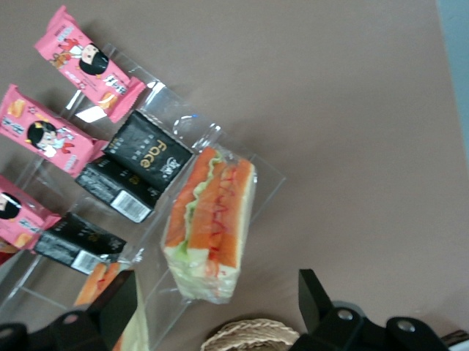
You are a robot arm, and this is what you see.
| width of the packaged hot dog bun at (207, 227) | 53 mm |
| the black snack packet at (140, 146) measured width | 71 mm |
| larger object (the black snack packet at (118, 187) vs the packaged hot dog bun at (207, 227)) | the packaged hot dog bun |
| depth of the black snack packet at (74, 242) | 271 mm |
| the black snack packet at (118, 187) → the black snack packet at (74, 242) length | 72 mm |
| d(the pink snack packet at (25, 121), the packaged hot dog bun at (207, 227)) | 273 mm |
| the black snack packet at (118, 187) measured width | 39 mm |
